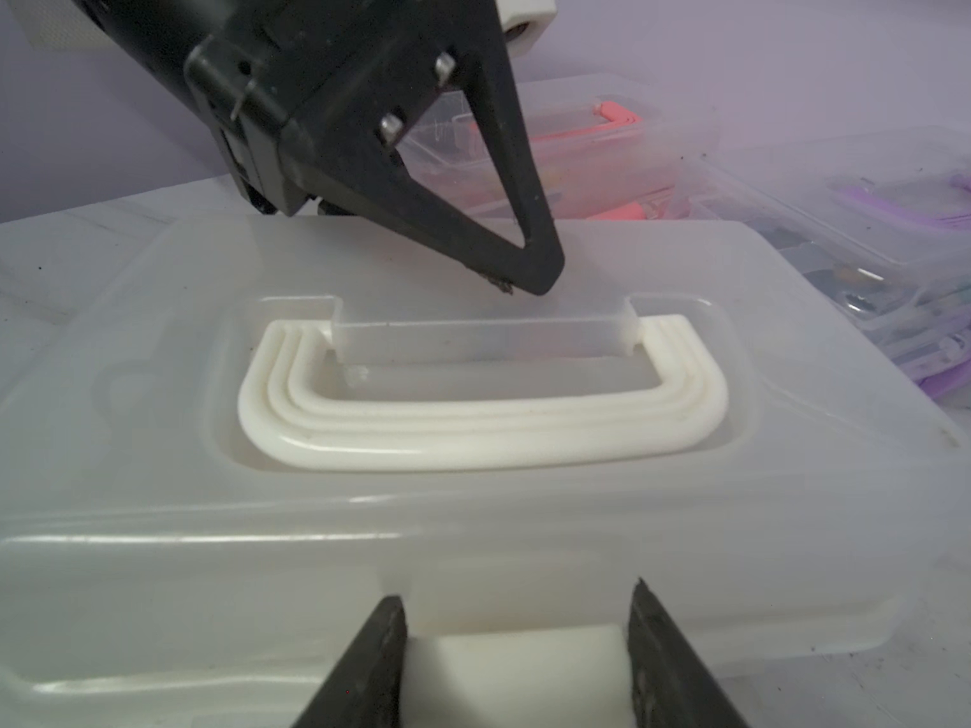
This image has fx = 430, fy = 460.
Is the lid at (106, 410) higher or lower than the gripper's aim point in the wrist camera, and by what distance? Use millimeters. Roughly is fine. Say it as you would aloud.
Thirty-four millimetres up

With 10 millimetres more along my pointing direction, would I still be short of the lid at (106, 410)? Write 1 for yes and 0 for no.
1

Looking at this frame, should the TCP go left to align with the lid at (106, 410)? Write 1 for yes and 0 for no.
1

